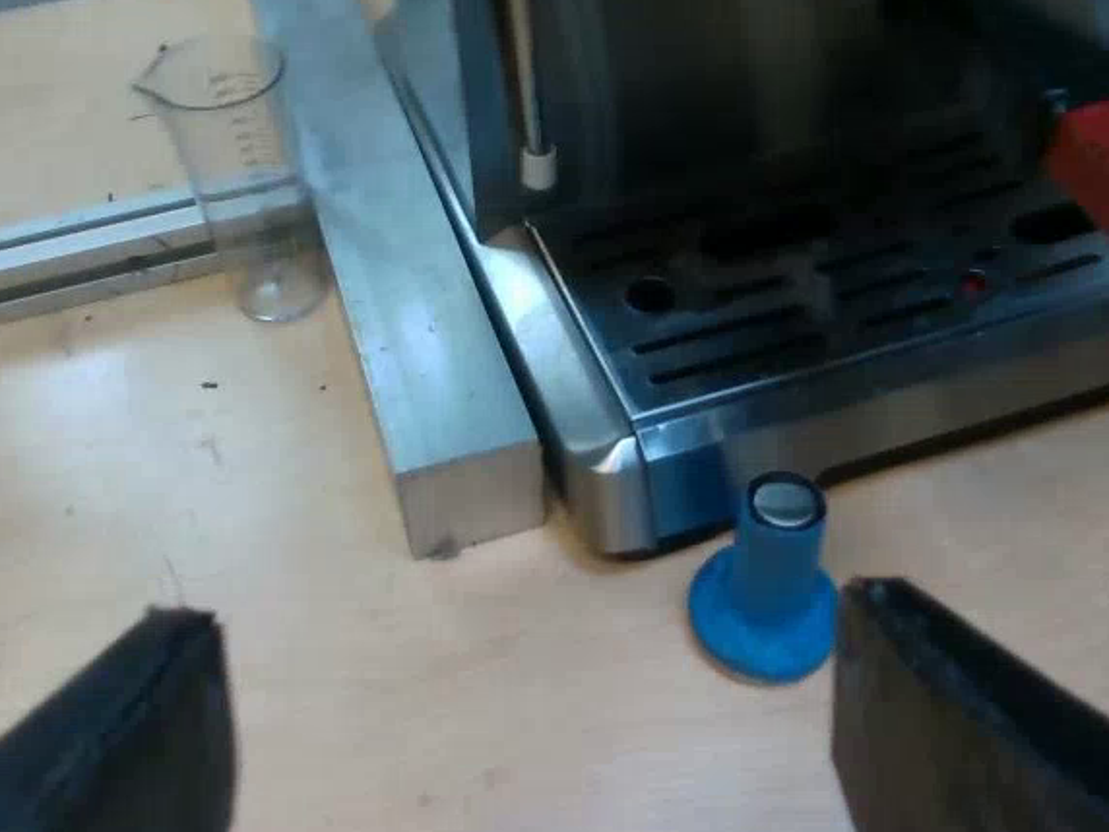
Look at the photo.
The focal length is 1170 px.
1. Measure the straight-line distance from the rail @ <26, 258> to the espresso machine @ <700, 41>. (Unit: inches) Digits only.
11.9
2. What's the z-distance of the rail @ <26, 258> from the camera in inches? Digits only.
20.4
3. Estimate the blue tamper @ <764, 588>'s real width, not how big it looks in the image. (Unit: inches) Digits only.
1.8
